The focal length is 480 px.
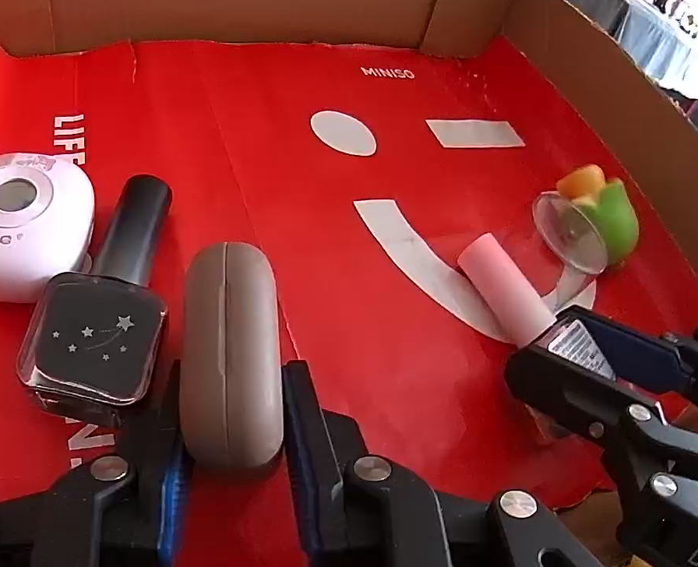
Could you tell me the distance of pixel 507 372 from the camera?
0.497ft

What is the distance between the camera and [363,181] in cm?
19.5

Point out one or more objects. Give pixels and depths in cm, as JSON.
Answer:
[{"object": "black nail polish bottle", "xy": [95, 350], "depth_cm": 10.1}, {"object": "grey-brown oval case", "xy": [231, 353], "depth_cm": 8.7}]

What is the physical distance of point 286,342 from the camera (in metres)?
0.142

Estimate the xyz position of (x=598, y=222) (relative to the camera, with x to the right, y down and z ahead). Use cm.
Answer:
(11.7, -2.5, 20.0)

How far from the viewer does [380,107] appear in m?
0.236

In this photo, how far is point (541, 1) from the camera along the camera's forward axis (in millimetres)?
255

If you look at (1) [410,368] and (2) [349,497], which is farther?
(1) [410,368]

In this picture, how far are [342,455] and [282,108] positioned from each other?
16.4 cm

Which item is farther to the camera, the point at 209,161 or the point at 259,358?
the point at 209,161

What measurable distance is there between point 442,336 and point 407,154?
0.095m

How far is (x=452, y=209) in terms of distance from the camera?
0.207 m

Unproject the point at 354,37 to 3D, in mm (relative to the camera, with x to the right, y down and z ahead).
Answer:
(9, -142, 256)

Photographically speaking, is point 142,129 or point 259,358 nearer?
point 259,358

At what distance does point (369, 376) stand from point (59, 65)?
198mm

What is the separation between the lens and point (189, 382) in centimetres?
8.5

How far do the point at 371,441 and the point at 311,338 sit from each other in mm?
36

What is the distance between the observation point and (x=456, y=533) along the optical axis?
0.074 metres
